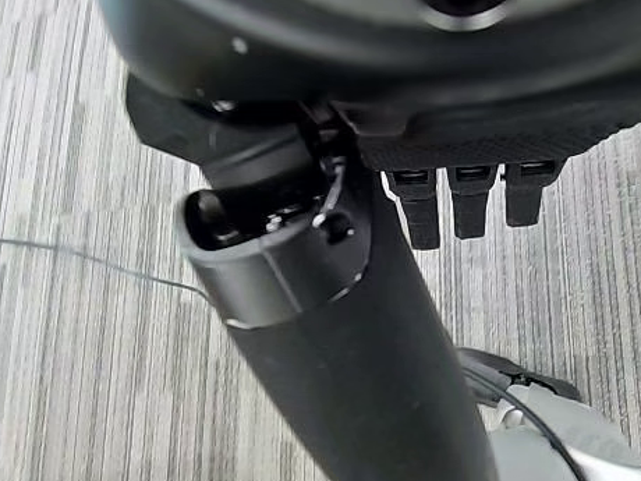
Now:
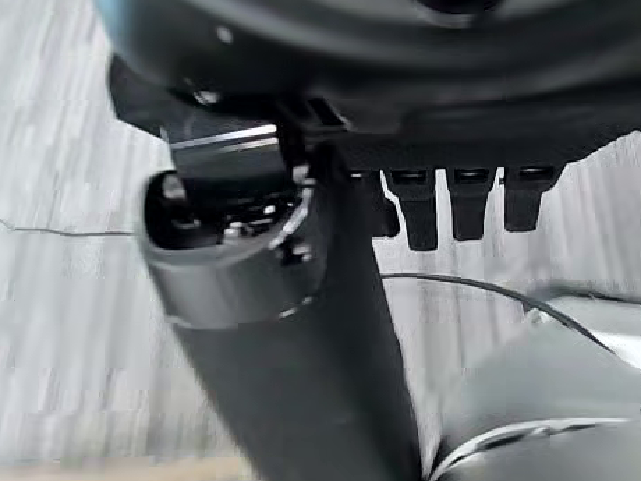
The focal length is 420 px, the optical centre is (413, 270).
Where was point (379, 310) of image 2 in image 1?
on the gripper
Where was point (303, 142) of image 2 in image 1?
on the gripper
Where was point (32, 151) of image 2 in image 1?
out of view
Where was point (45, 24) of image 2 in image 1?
out of view
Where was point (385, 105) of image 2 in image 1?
on the gripper
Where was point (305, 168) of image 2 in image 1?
on the gripper
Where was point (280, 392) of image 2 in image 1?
on the gripper
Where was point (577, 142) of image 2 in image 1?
on the gripper
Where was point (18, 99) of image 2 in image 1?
out of view
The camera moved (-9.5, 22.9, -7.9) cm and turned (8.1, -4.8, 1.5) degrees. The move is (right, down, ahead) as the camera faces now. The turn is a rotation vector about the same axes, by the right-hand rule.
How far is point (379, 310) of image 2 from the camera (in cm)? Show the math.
Match in image 1: it moves with the camera, so can't triangulate
Depth: about 7.0 cm
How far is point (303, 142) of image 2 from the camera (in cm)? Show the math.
Match in image 1: it moves with the camera, so can't triangulate
Depth: about 6.0 cm
